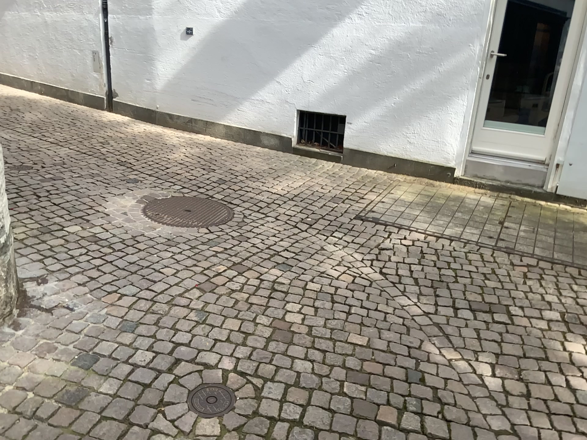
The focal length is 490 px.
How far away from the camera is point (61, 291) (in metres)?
2.60

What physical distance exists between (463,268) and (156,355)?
210 centimetres

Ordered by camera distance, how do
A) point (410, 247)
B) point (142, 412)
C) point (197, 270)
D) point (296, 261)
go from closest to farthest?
point (142, 412) < point (197, 270) < point (296, 261) < point (410, 247)

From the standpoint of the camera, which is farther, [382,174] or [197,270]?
[382,174]

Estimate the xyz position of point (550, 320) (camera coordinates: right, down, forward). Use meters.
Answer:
(1.46, 0.56, 2.73)

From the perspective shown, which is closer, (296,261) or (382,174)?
(296,261)

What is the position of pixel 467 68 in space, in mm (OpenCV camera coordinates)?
(1665, -1409, 4535)

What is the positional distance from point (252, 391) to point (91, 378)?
67 cm

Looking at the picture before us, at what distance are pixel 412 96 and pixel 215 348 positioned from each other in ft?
11.4

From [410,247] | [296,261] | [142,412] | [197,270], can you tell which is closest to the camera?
[142,412]

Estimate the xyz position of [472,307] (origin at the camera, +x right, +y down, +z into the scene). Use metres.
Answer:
(1.07, 0.51, 2.84)

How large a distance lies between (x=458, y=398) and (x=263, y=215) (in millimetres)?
2258

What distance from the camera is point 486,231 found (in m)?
3.83

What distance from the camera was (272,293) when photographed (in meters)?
2.81

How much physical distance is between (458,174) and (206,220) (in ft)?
8.50

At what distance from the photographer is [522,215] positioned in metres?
4.13

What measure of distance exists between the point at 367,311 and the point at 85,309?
58.5 inches

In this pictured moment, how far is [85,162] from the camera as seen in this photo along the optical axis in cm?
484

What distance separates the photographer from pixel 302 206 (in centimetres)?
424

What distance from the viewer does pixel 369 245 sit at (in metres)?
3.57

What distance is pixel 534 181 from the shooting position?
4.68 metres

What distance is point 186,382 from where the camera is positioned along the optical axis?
2.05 m

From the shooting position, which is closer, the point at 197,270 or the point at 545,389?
the point at 545,389
